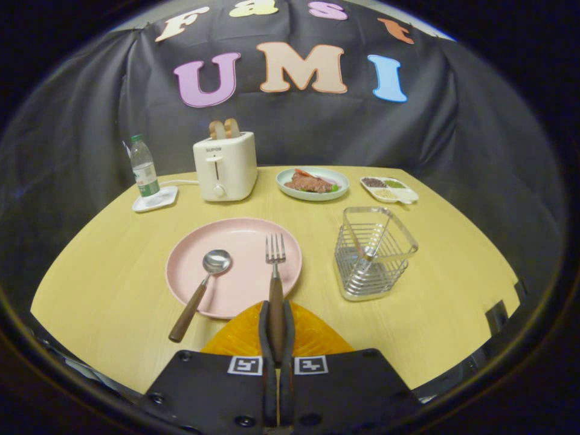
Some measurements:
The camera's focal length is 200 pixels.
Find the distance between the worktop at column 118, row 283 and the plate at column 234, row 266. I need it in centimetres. roughly 22.1 cm
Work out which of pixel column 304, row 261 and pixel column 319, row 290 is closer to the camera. pixel column 319, row 290
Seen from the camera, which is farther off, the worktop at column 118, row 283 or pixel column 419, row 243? pixel column 419, row 243
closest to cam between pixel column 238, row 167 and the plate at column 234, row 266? the plate at column 234, row 266
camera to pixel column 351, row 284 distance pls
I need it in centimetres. roughly 21.9 cm
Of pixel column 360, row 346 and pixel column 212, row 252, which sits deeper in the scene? pixel column 212, row 252
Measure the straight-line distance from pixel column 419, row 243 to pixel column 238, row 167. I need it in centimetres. roughly 43.1 cm
